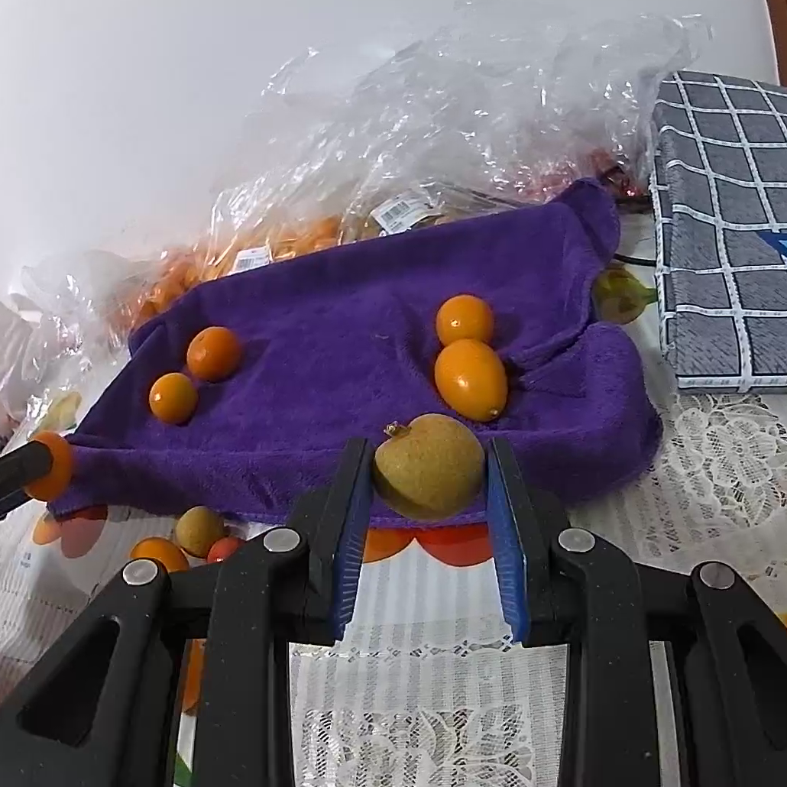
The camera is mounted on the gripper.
Q: If the robot picked up the purple towel at (336, 333), which horizontal direction would it need to carry it to reach the grey white-checked cushion at (752, 157)?
A: Right.
Q: If the robot picked up the yellow-green fruit at (429, 461) and carried it to the yellow fruit at (467, 375), would that object end up farther from the camera or closer to it than where it started?
A: Farther.
Q: Tell me whether the yellow fruit at (467, 375) has to head closer to the camera or farther from the camera to reach the purple towel at (336, 333).
A: Farther.
Q: With the purple towel at (336, 333) as the reference, is the yellow fruit at (467, 375) to its left or right in the image?
A: Right.
Q: I need the image direction: is the purple towel at (336, 333) up or down from the grey white-checked cushion at (752, 157) in this shot?
A: Down.
Q: With the yellow-green fruit at (429, 461) as reference, answer right or left: where is the grey white-checked cushion at (752, 157) in the image?
A: Right.
Q: Is the purple towel at (336, 333) located up or down from the yellow-green fruit at (429, 461), as seen in the picture?
A: Up.
Q: With respect to the yellow-green fruit at (429, 461), where is the grey white-checked cushion at (752, 157) in depth from the camera: closer or farther?
A: Farther.
